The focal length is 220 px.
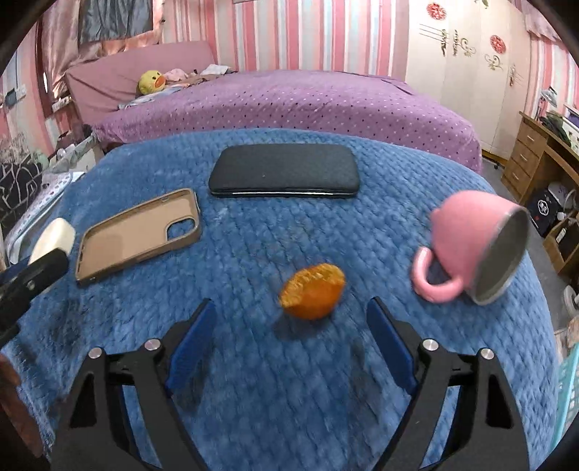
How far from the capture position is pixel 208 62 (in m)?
1.920

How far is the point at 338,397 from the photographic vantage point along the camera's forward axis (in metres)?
0.095

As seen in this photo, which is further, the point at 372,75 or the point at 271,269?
the point at 372,75

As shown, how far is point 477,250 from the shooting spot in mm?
98

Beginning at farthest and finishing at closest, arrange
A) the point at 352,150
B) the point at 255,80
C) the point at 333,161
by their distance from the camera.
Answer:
the point at 255,80 > the point at 352,150 > the point at 333,161

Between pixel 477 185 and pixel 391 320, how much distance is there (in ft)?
0.868

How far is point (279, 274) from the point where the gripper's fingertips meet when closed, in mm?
28

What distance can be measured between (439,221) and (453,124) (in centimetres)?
81.1

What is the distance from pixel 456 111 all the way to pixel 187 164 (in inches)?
94.97

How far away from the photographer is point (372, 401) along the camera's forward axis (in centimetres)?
9.1

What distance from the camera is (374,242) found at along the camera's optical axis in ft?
0.554

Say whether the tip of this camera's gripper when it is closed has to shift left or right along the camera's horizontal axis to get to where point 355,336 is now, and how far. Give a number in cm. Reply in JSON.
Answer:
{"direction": "right", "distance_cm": 3.8}

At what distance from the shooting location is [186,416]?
8.4 centimetres

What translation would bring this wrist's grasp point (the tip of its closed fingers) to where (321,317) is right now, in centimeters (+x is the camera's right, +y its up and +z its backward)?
(1.8, -1.2, -0.1)

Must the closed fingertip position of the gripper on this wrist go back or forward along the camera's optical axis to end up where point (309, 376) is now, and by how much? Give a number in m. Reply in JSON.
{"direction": "back", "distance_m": 0.024}

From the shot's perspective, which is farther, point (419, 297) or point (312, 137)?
point (312, 137)

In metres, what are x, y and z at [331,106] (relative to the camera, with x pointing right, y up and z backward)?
(0.145, 0.466, -0.682)

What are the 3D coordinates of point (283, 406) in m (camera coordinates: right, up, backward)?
(-0.004, -0.088, -0.093)

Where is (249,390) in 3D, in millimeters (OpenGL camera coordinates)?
(-22, -82, -99)

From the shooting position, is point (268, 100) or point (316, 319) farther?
point (268, 100)

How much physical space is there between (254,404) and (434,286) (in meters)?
0.133

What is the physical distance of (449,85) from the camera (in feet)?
4.255

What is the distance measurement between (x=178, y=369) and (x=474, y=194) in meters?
0.200

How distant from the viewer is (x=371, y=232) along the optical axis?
0.582ft

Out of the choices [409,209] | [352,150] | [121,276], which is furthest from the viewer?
[352,150]

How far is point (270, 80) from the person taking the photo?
104.1 cm

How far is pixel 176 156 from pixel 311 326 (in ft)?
0.915
